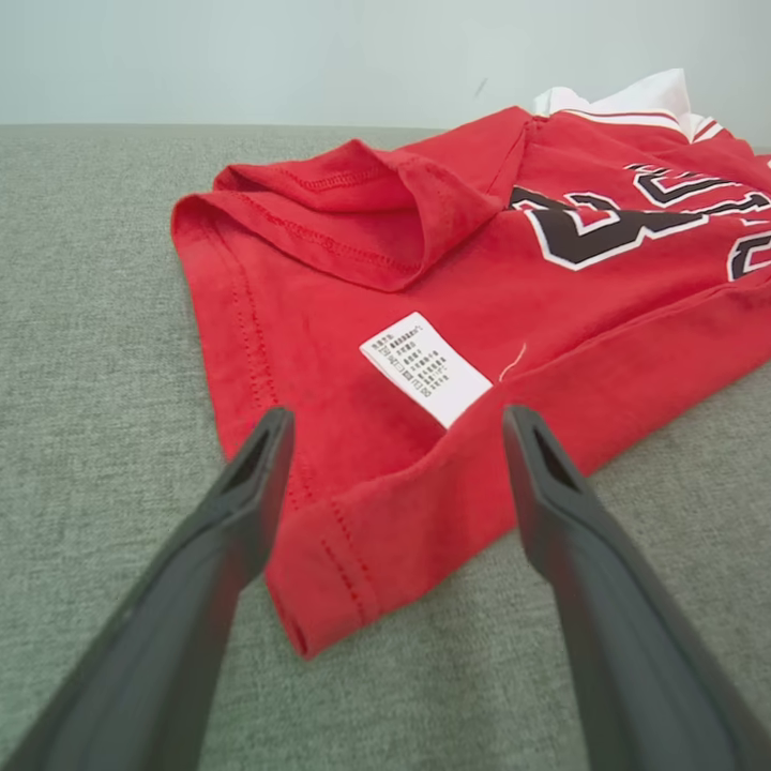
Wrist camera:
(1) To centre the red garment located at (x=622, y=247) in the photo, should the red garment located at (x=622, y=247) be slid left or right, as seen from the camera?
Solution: left
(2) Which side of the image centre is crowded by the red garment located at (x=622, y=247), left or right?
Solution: right
